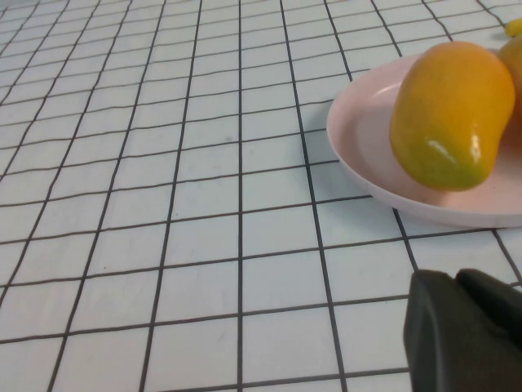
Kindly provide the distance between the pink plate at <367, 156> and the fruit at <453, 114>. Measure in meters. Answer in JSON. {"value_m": 0.077}
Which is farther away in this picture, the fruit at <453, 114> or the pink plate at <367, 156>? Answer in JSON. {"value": "pink plate"}
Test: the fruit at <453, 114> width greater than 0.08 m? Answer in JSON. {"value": false}
